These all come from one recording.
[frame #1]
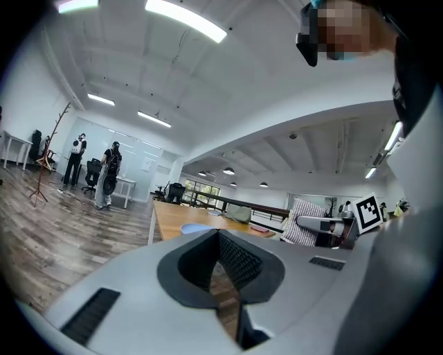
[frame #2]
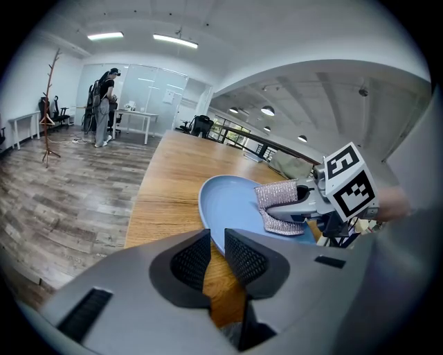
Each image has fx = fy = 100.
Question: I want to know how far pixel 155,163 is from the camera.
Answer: Approximately 0.25 m.

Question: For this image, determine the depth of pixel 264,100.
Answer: Approximately 4.25 m.

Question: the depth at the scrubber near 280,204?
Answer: Approximately 0.18 m.

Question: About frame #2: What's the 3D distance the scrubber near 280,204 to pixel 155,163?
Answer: Approximately 0.31 m.

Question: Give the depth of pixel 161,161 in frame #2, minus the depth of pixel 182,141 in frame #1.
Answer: -4.20 m.

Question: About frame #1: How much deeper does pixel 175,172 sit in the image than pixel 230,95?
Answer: Approximately 2.07 m.

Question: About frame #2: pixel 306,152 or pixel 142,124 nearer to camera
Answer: Pixel 142,124.

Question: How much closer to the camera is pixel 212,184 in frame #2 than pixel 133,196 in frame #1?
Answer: 3.05 m.

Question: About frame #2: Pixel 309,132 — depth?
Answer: Approximately 4.28 m.

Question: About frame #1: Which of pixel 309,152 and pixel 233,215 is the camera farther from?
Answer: Pixel 309,152.

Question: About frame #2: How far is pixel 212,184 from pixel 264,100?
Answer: Approximately 6.02 m.

